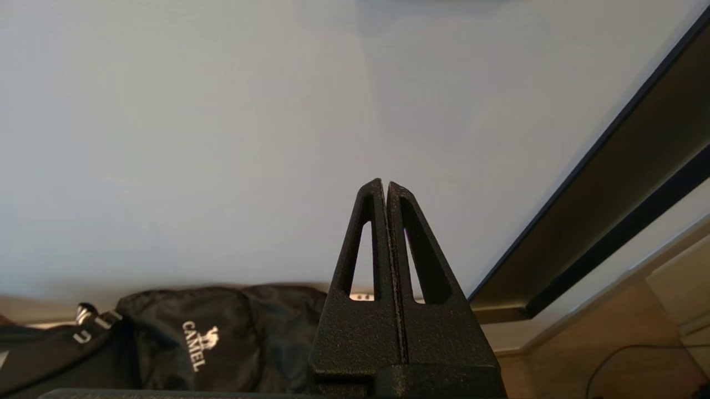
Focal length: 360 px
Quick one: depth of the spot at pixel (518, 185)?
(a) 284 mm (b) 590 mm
b
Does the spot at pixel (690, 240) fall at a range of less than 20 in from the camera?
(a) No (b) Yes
a
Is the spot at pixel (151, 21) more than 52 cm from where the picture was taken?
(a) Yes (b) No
b
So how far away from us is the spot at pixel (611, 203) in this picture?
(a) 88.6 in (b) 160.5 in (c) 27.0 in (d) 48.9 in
c
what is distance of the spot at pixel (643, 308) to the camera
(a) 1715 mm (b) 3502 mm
a
